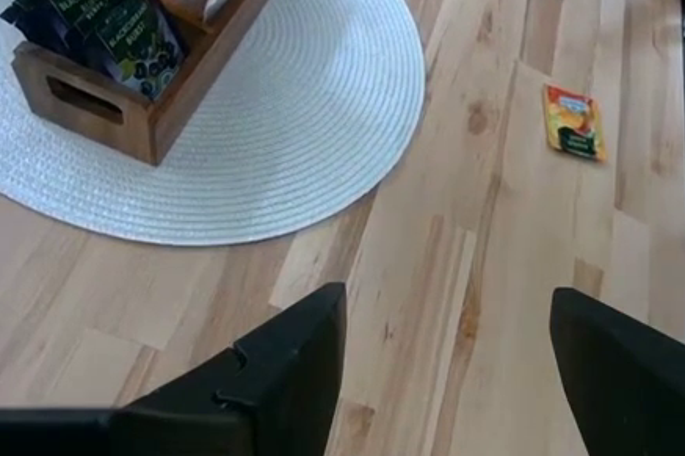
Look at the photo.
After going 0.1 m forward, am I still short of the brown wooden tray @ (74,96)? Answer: Yes.
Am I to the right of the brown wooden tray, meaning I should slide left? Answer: Yes.
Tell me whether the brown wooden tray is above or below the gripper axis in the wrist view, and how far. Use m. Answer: up 0.026
